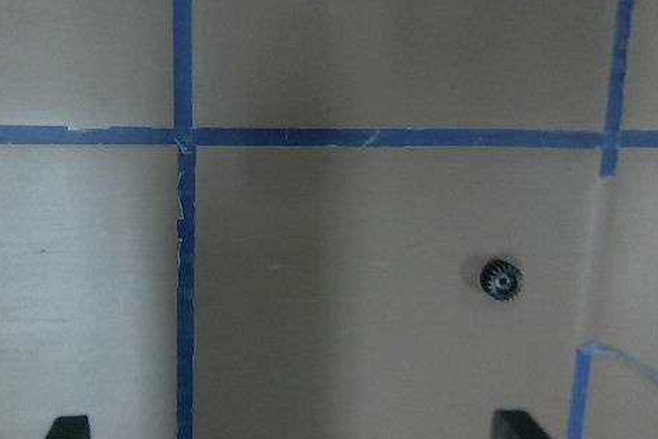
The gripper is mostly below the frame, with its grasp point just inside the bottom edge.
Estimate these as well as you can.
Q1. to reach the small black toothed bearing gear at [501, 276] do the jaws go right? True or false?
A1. True

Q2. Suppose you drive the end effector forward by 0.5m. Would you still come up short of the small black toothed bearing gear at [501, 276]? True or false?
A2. False

